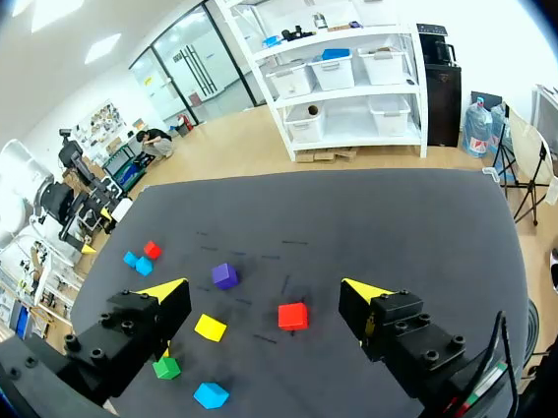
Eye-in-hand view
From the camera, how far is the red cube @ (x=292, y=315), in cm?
22.8 cm

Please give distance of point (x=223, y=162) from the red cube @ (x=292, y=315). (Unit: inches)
93.6 in

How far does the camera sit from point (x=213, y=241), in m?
0.411 m

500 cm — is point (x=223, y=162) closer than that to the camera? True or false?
True

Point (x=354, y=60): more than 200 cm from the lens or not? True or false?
False

